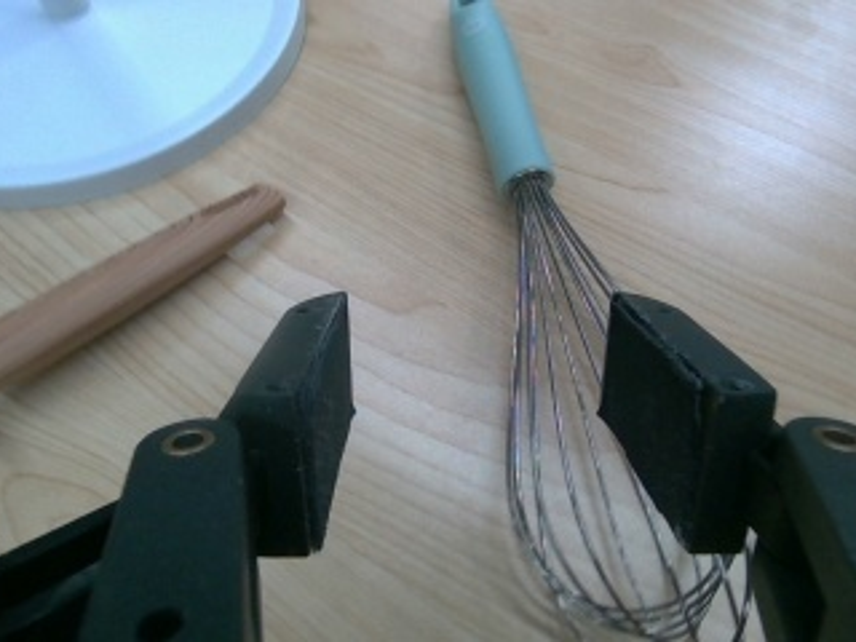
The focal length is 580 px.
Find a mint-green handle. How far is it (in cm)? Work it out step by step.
Pixel: (482, 54)
Edges: (469, 100), (522, 82)
Apparent size = sqrt((522 - 469)^2 + (100 - 82)^2) = 56 px
Real size: about 2.2 cm
Depth = focal length * real size / apparent size = 580 * 2.2 / 56 = 22.8 cm
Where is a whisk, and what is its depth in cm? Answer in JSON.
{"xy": [629, 581], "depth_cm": 17.5}
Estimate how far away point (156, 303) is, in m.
0.210
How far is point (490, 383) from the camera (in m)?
0.201
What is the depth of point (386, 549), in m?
0.177
